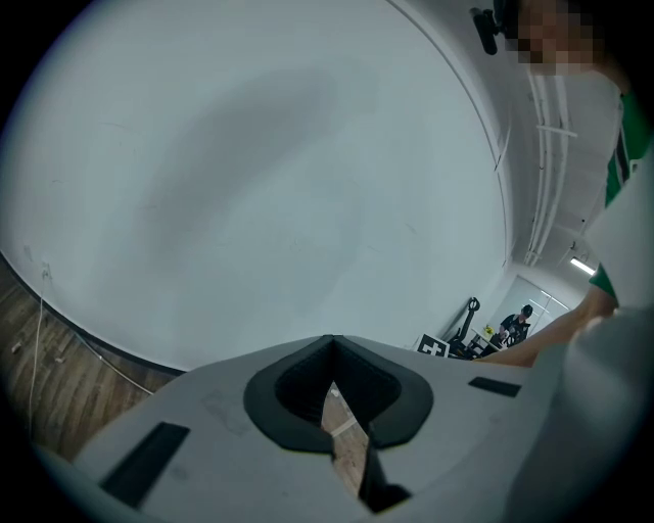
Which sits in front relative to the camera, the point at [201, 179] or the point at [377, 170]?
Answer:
point at [201, 179]
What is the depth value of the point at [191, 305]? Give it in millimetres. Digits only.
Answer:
408
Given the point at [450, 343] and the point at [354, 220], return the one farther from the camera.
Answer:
point at [450, 343]
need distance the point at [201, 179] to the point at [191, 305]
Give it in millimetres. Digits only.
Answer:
402
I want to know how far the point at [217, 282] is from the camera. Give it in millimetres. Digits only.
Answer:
418
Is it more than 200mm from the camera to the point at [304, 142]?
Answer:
Yes
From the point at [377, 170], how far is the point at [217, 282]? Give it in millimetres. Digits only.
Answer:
633
